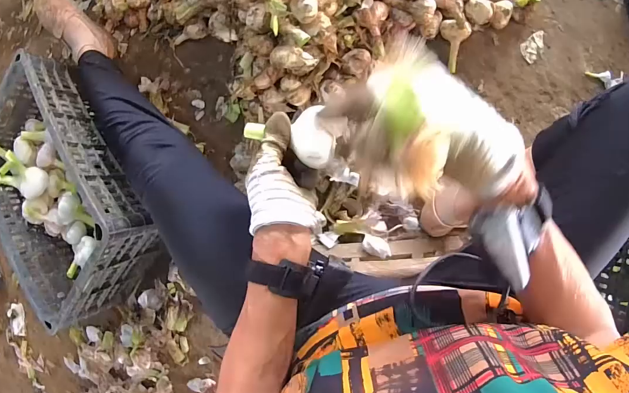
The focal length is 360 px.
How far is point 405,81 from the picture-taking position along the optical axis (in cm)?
21.7

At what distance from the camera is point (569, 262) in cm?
24.9

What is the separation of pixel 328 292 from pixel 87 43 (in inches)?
24.78

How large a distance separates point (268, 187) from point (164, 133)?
0.229 m

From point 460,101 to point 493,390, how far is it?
18.3 centimetres

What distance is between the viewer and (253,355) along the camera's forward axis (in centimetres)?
32.1

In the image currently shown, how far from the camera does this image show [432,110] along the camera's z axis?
0.196m

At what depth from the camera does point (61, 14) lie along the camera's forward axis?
20.63 inches

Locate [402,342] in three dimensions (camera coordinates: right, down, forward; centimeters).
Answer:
(6.9, 12.2, 27.5)

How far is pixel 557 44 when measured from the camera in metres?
0.592

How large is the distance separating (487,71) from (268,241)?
54.1 centimetres

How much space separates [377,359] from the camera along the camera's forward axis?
0.264 metres

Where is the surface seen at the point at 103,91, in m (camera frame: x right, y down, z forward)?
(-0.372, -0.171, 0.531)

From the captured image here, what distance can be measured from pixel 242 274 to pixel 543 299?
288 millimetres

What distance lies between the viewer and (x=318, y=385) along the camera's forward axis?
26.6 centimetres

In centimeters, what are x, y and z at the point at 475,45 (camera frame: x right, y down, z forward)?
(30.9, -29.4, 61.0)

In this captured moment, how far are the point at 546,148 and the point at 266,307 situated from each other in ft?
1.216

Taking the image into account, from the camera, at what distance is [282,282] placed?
1.100 feet
